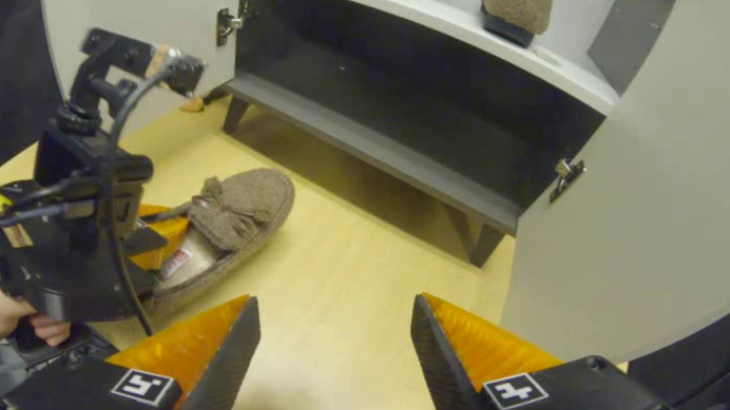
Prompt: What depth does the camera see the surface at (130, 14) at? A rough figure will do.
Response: 216mm

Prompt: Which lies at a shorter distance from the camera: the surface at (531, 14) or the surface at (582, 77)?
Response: the surface at (531, 14)

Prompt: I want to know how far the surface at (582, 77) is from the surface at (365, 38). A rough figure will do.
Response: 381mm

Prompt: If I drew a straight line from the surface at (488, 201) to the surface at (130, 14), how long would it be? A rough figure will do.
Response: 477mm

